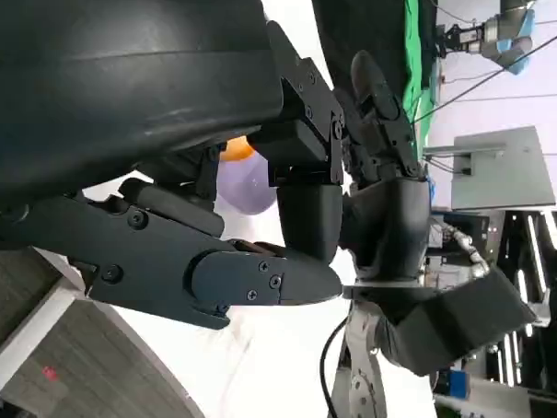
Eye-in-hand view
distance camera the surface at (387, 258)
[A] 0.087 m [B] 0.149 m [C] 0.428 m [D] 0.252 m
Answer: [D] 0.252 m
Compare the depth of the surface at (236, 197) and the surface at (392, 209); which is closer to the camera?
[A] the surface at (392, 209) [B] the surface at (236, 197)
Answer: [A] the surface at (392, 209)
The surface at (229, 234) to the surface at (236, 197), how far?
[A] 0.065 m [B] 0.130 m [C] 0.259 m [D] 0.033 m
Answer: [A] 0.065 m
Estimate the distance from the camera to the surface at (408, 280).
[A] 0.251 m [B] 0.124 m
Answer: [A] 0.251 m
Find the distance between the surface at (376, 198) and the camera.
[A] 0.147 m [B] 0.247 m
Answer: [B] 0.247 m
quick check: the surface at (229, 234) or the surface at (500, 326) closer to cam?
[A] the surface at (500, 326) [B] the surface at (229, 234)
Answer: [A] the surface at (500, 326)
